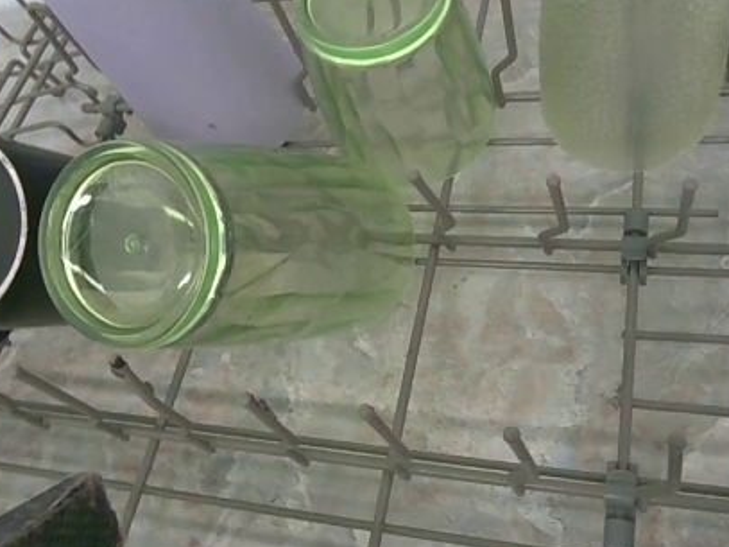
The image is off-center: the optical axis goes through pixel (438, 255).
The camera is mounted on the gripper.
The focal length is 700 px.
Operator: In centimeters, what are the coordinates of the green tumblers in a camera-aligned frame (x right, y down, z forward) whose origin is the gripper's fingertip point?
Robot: (-1.8, -11.2, 17.0)
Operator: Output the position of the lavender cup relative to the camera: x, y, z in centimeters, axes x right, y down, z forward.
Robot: (-11.2, -9.9, 27.5)
